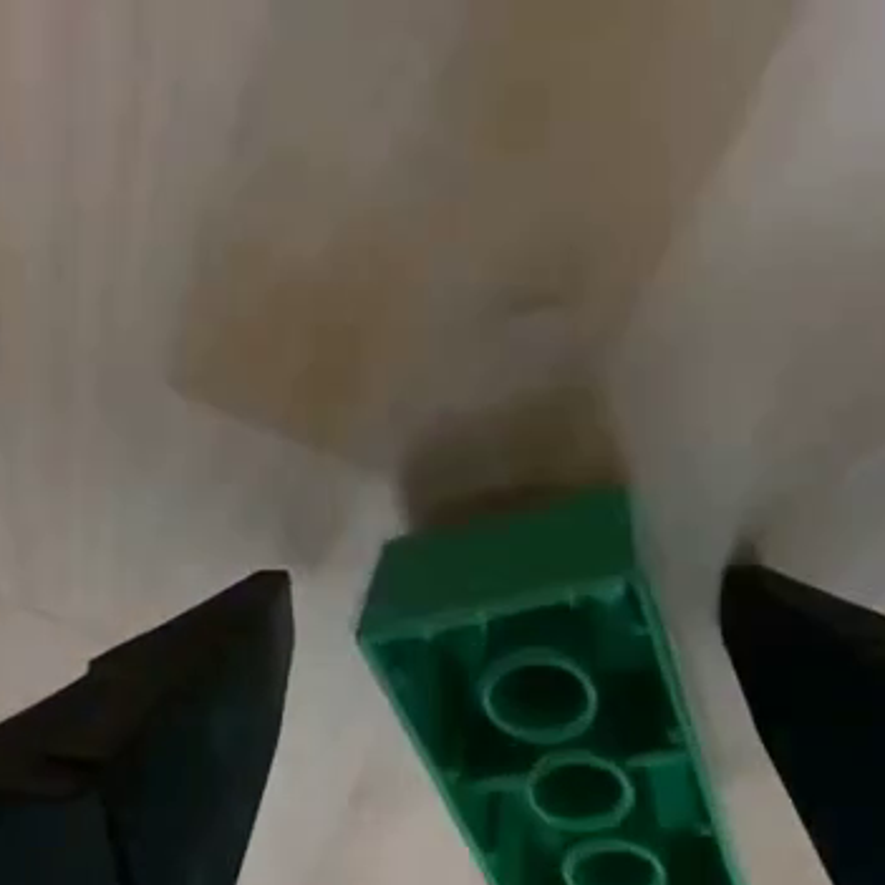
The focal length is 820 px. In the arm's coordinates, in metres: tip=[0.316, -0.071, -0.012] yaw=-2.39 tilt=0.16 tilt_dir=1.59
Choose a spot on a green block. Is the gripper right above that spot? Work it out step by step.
Green block: at (555, 707)
Spot straight below the gripper: (509, 597)
Error right in the picture ≈ 0.005 m
Error up in the picture ≈ 0.001 m
Picture right, in the arm's axes = (cos(yaw), sin(yaw)) = (cos(-2.39), sin(-2.39)) = (-0.731, -0.683)
Picture up, in the arm's axes = (-sin(yaw), cos(yaw)) = (0.683, -0.731)
Move = error right × picture right + error up × picture up = 0.005 × (-0.731, -0.683) + 0.001 × (0.683, -0.731) = (-0.003, -0.004) m
Goal = tip + move = (0.316, -0.071) + (-0.003, -0.004) = (0.313, -0.075) m
Distance to move = √((-0.003)² + (-0.004)²) = 0.005 m
Lined up (within 0.02 m)? 0.005 < 0.02, so yes
